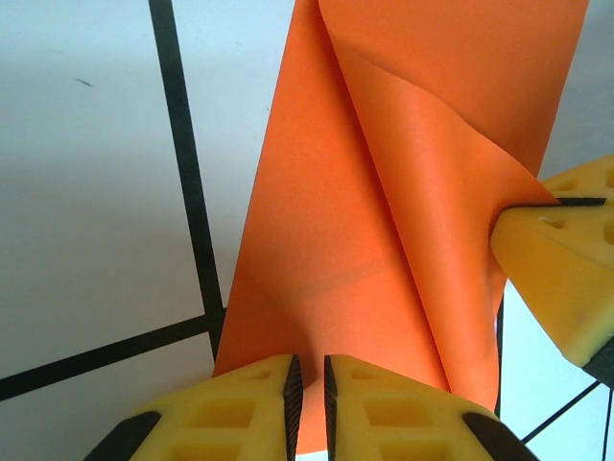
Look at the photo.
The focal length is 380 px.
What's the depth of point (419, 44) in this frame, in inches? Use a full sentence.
Along the camera's viewing axis, point (419, 44) is 3.8 in out.
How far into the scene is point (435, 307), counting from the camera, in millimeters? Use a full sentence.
Point (435, 307) lies at roughly 106 mm from the camera.
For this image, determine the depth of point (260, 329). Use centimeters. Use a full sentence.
The range from the camera to point (260, 329) is 8.8 cm.
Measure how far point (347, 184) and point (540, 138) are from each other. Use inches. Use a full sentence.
The straight-line distance between point (347, 184) and point (540, 138) is 3.3 in.
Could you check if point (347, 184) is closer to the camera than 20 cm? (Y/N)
Y
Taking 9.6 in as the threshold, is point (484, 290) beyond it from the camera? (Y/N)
N
